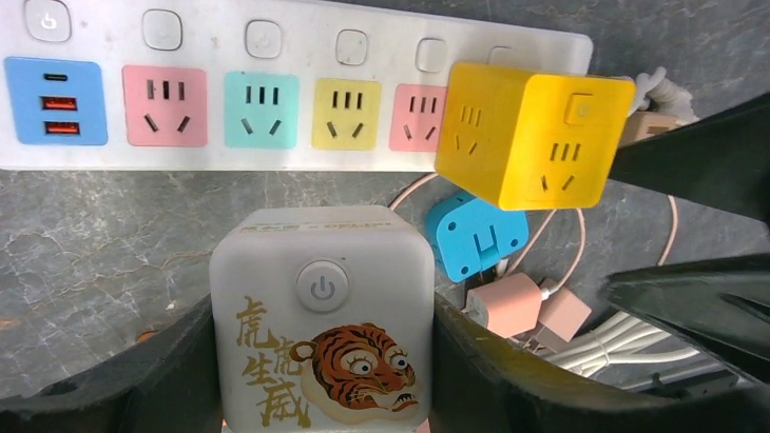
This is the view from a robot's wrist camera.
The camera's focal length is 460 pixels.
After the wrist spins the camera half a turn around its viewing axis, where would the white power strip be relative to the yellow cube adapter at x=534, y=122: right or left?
right
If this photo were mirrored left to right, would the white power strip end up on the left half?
no
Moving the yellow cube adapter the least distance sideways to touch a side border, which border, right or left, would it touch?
right
